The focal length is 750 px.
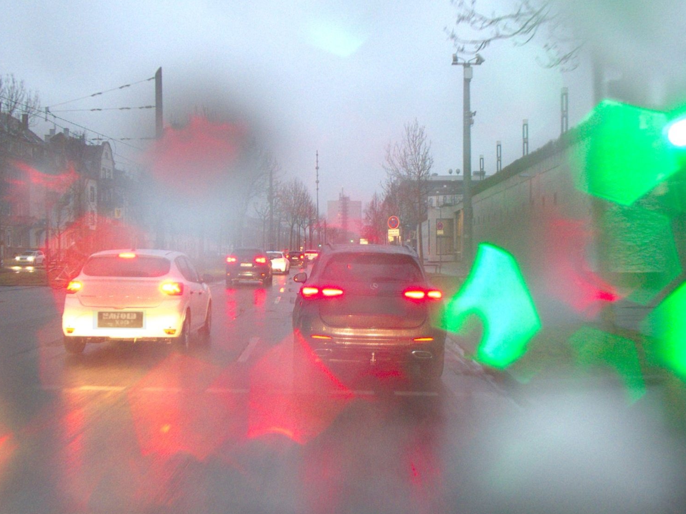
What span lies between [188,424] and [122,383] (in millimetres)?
1094

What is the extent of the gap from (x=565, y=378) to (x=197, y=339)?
5022 millimetres

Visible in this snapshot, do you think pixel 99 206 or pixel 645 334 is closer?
pixel 645 334

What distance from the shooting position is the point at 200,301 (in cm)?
1222

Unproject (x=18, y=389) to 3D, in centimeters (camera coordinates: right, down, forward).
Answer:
(-424, 165, 997)

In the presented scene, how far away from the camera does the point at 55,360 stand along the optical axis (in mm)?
10095

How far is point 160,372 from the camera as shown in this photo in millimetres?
10198

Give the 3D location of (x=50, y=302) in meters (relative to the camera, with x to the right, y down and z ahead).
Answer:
(-3.88, 0.58, 10.11)

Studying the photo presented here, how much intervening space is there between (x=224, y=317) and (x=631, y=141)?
2325 centimetres

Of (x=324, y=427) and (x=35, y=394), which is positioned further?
(x=35, y=394)

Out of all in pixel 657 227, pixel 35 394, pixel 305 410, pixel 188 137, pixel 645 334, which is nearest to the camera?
pixel 305 410

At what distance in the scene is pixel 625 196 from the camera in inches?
1145

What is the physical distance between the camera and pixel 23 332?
10011 millimetres

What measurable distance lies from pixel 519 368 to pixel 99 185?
27.8 meters

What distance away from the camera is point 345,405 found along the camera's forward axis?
8.06 meters

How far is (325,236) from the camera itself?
816 centimetres

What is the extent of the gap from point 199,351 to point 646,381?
580 cm

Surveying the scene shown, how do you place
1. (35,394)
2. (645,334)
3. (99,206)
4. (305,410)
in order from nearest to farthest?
(305,410) → (35,394) → (645,334) → (99,206)

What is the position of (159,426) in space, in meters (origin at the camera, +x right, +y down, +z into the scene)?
(-2.46, 2.17, 10.19)

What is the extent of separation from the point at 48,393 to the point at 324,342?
4209 mm

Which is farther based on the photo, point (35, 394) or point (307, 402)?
point (35, 394)

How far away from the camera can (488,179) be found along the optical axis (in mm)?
58238

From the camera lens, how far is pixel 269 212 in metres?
66.5
